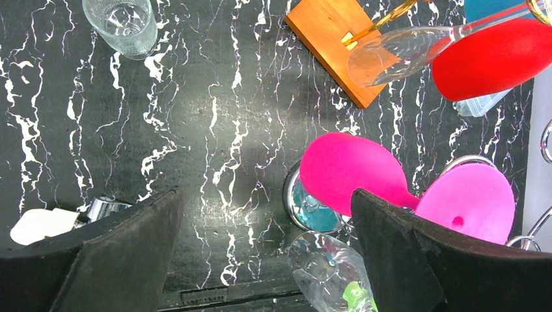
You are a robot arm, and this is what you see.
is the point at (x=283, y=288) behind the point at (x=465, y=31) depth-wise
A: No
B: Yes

B

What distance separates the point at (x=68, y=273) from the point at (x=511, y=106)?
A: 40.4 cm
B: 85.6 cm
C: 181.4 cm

B

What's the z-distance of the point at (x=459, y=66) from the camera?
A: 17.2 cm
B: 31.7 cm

B

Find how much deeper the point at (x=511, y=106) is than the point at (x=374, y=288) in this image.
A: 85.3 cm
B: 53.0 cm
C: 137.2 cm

B

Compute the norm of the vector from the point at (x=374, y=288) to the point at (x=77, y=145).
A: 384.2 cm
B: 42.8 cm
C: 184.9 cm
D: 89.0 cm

B

